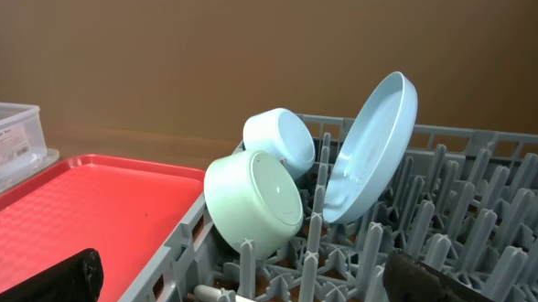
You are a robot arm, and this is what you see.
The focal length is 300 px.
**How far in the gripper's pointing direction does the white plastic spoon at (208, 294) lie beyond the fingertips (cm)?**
Approx. 12.3cm

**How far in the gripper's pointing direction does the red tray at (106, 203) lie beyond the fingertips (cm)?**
Approx. 30.2cm

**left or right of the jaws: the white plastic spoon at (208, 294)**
Left

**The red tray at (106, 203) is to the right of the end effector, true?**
No

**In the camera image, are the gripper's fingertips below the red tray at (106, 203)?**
Yes

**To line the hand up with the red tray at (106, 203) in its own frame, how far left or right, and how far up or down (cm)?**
Left by 20.8cm, down by 17.9cm

